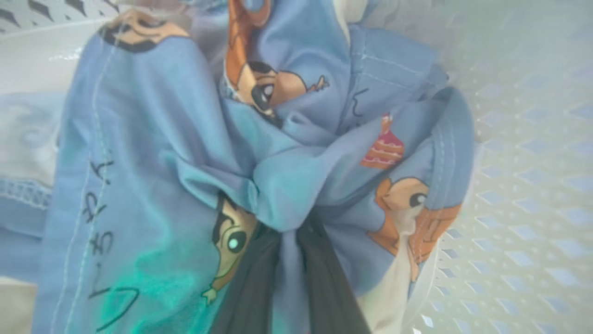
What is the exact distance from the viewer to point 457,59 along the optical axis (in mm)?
88

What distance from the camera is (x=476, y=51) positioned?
0.082 m

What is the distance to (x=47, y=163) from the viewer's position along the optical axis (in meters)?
0.094

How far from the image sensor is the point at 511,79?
7.8 centimetres

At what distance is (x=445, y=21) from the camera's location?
0.081 metres

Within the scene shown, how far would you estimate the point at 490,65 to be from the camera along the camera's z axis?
0.081 metres

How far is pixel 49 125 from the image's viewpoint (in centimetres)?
9.2

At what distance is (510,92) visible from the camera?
0.081 meters

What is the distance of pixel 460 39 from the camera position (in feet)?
0.272
